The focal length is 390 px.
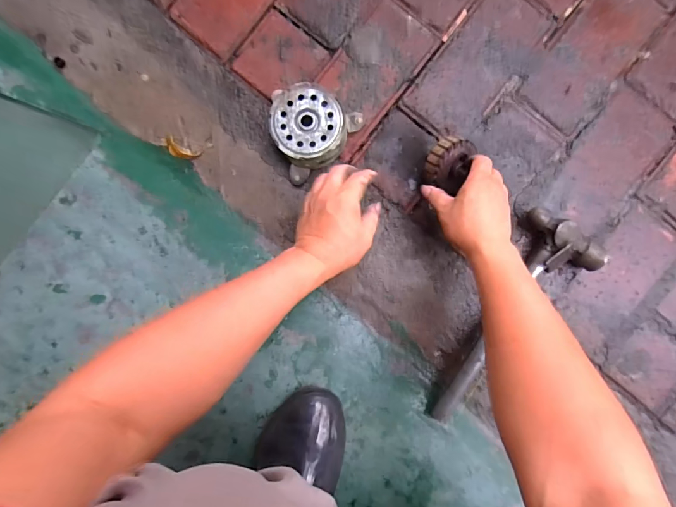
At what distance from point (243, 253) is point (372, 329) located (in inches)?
8.64

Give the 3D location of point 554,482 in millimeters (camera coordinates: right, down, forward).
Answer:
(156, 165, 270)

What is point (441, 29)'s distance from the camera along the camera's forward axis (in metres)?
0.562

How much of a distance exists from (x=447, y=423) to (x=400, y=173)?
0.372m

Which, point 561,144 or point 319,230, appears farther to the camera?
point 561,144

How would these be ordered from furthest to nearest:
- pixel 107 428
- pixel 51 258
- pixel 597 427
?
pixel 51 258, pixel 597 427, pixel 107 428

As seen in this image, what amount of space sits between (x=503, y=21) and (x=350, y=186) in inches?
14.57

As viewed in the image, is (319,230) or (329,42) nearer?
(319,230)

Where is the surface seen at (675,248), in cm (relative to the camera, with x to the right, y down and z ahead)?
(49.2, -0.8, 53.7)

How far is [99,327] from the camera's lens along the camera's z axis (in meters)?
0.524

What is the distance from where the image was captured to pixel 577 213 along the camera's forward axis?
1.803 feet

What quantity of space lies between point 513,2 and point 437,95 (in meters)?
0.174

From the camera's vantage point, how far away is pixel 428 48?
0.563 metres

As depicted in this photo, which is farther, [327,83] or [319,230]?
[327,83]

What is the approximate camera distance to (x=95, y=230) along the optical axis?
55.5 centimetres

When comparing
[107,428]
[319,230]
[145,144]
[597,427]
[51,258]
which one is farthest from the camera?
[145,144]

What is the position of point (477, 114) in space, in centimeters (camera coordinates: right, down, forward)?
(20.5, -20.5, 55.7)

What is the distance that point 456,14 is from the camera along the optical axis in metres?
0.559

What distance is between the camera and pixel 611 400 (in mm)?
289

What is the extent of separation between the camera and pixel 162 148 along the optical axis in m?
0.593

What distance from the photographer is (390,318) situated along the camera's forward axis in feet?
1.870

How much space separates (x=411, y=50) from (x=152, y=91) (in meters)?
0.391

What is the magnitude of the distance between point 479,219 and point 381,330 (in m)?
0.236
